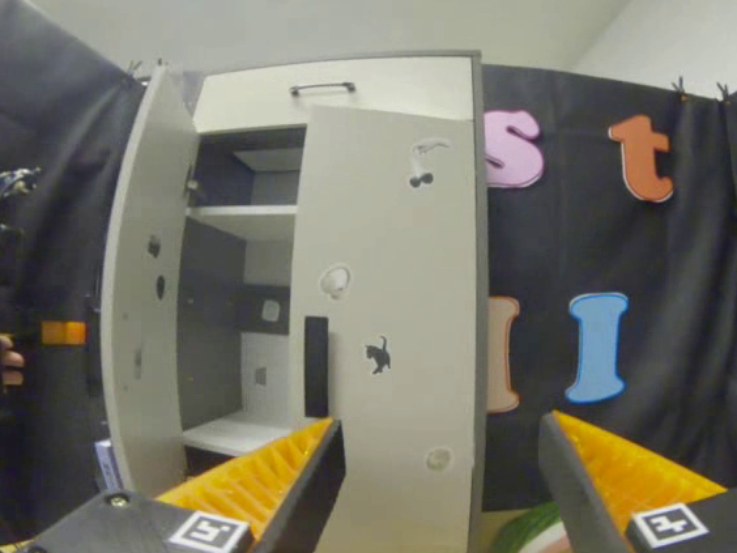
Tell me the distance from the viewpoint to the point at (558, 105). 0.943 metres
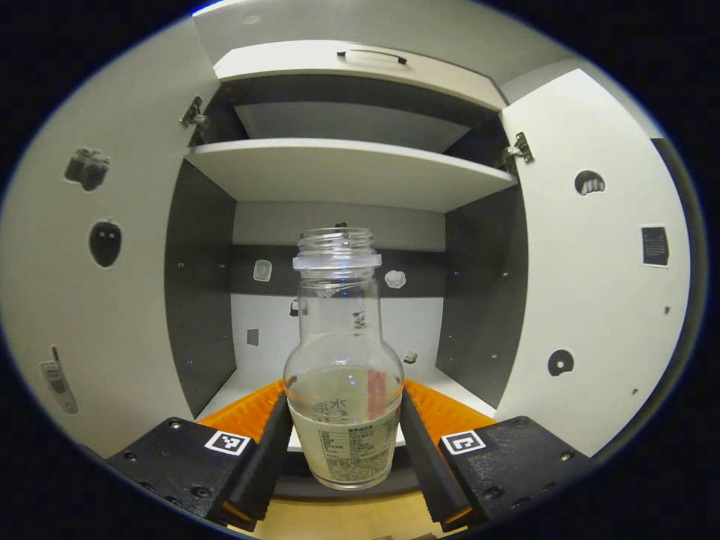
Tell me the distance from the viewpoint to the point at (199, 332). 0.303 metres
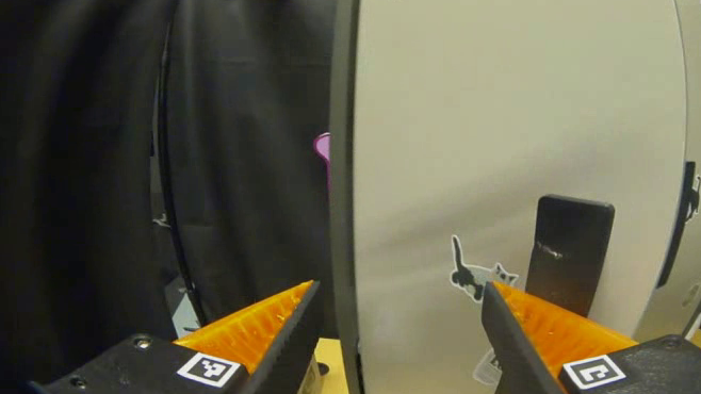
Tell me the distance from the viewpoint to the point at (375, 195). 0.273 metres
